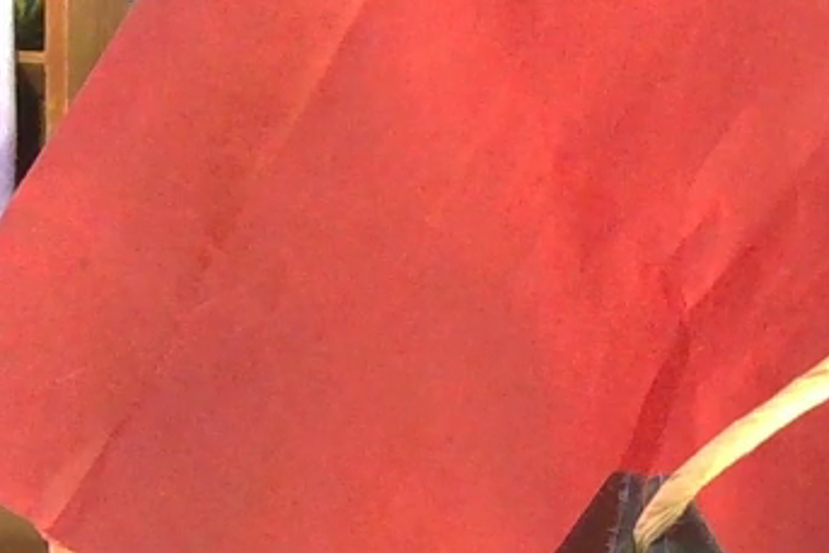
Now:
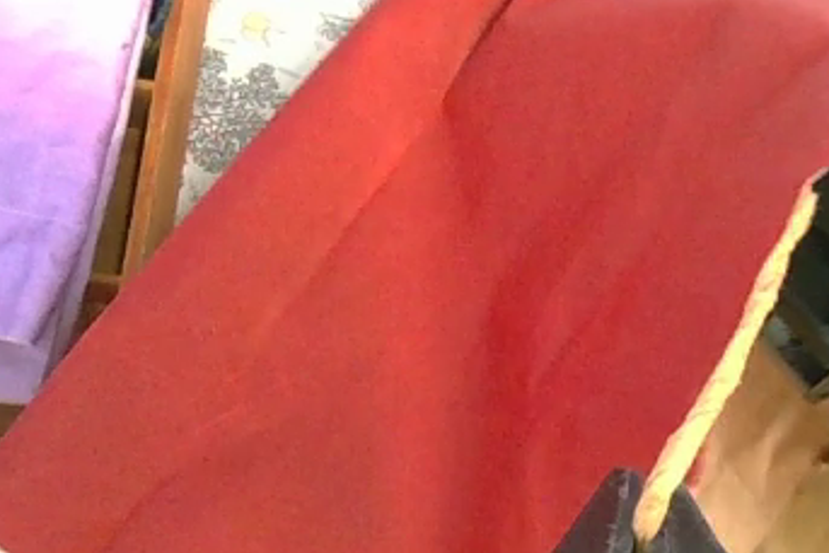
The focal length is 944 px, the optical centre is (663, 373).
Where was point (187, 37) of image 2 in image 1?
out of view
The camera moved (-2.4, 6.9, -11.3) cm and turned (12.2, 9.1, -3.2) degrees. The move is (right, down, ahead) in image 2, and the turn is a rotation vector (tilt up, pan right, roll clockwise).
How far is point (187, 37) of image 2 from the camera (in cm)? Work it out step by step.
Same point in image 1: out of view, so can't triangulate
Depth by eye: about 40.7 cm
